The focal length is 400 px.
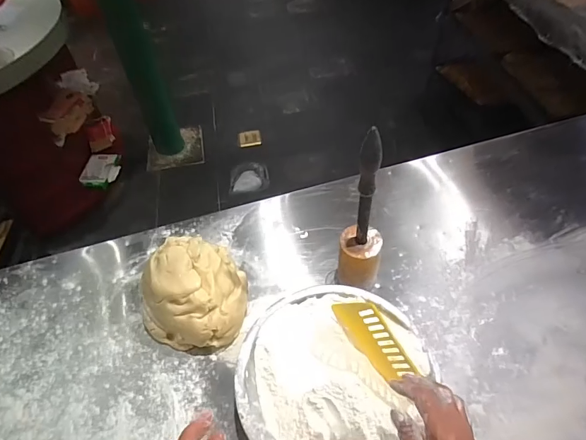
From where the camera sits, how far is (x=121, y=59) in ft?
5.721

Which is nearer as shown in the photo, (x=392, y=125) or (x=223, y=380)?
(x=223, y=380)

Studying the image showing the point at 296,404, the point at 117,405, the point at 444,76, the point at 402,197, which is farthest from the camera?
the point at 444,76

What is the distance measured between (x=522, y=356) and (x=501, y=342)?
33 millimetres

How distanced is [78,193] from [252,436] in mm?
1634

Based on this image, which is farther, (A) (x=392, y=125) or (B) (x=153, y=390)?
(A) (x=392, y=125)

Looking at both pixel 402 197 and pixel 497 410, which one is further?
pixel 402 197

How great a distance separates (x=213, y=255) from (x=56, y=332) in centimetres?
33.2

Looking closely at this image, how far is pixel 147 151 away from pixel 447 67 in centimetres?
172.3

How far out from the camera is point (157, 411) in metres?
0.627

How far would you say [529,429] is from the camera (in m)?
0.603

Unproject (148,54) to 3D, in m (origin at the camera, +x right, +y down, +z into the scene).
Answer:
(-0.668, -0.762, 1.814)

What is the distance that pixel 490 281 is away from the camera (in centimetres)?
75.3

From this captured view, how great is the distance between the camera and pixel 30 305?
0.754 m

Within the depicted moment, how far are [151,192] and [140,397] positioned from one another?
1479 mm

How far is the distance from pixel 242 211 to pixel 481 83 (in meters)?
1.676

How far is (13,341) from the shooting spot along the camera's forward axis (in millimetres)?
707

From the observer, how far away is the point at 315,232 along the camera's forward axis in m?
0.849

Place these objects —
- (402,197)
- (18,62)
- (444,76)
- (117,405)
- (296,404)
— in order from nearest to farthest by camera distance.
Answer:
(296,404) → (117,405) → (402,197) → (18,62) → (444,76)

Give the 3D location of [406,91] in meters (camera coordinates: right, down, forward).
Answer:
(0.662, -0.757, 2.409)

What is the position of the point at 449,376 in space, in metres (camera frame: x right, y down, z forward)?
(0.247, 0.249, 0.654)

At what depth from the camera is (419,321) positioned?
0.710m

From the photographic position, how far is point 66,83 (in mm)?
1933
